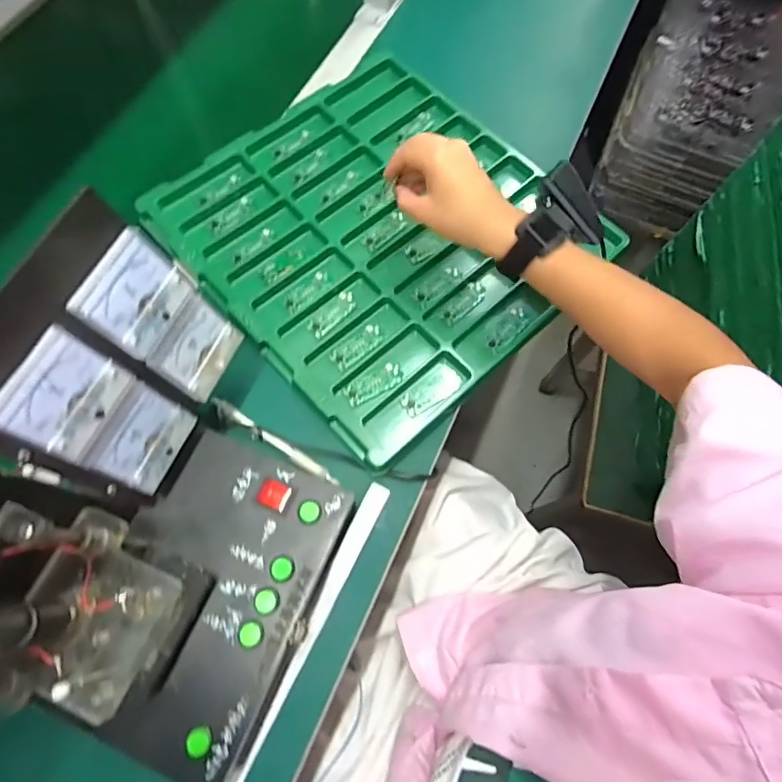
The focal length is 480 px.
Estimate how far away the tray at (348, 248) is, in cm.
52.2
